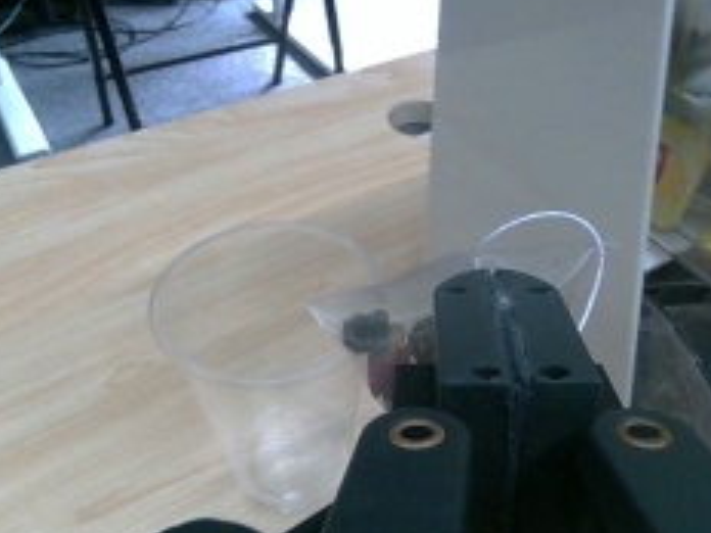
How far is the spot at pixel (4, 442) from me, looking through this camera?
Approx. 11.0 in

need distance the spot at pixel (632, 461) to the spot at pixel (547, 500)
Approx. 0.7 in

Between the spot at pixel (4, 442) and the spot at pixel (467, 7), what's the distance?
Approx. 9.6 in

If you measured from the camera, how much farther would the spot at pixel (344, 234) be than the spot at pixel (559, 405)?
Approx. 11.5 in

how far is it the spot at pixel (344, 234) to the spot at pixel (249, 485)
Approx. 6.5 in

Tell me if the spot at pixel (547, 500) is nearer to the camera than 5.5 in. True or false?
True

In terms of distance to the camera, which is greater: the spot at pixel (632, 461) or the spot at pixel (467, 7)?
The spot at pixel (467, 7)

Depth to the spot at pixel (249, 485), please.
Approx. 9.5 in

